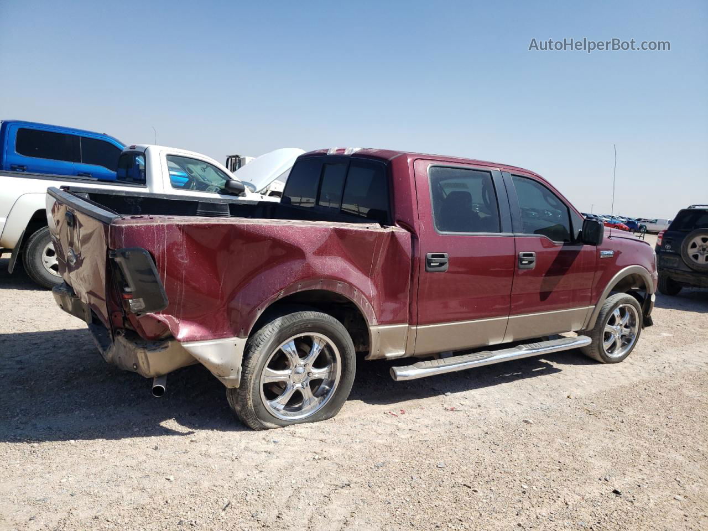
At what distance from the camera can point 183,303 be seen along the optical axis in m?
3.12

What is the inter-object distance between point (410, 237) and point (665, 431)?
242 centimetres

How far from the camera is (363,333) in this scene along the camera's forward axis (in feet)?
13.2

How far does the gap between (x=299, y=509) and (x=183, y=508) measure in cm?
57

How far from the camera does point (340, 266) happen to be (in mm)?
3648

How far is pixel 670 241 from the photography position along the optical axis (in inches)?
387

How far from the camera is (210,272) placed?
3.18 m

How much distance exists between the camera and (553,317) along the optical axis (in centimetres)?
504

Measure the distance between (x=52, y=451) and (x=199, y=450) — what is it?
2.70 ft

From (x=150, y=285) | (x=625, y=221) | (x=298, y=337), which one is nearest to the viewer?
(x=150, y=285)

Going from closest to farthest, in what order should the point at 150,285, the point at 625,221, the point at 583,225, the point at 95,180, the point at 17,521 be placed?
the point at 17,521 < the point at 150,285 < the point at 583,225 < the point at 95,180 < the point at 625,221

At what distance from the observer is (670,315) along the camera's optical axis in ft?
28.1

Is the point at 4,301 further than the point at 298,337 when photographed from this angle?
Yes

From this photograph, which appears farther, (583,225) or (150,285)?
(583,225)

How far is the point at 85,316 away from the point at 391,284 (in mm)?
2124

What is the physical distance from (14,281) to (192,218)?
5.86m

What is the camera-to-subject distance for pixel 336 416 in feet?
12.9

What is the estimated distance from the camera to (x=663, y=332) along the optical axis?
24.1ft

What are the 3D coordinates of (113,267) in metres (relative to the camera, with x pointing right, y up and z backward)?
(-1.34, -0.01, -3.05)

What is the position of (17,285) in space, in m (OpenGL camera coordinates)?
(-4.50, -0.27, -7.35)

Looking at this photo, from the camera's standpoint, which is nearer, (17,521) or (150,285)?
(17,521)

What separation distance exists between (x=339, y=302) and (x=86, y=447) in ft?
5.97

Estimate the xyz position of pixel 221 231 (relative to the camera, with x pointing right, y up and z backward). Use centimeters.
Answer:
(-77, 20, -318)
